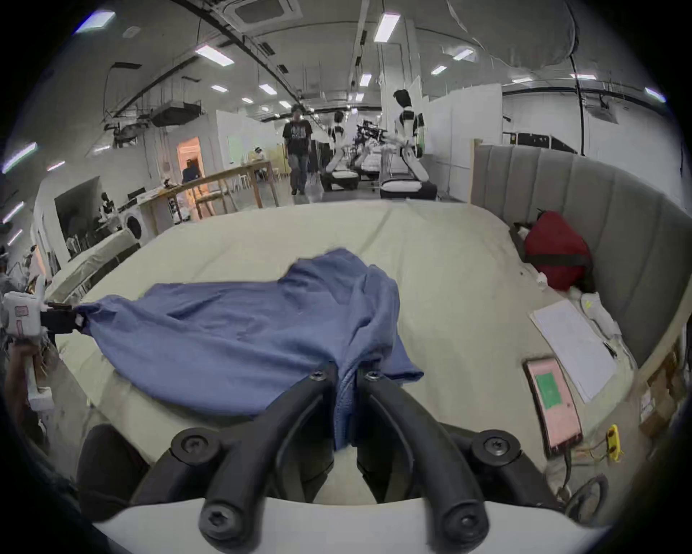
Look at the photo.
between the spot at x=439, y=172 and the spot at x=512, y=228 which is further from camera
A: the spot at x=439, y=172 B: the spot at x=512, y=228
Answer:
A
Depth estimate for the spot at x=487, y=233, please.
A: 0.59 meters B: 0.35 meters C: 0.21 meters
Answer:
A
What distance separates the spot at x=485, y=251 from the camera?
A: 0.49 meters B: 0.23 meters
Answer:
A
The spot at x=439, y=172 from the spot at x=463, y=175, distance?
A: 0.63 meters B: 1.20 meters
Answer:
A
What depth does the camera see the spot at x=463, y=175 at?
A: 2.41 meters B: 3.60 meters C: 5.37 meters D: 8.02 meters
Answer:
A
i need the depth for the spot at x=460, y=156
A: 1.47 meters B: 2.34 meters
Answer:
B
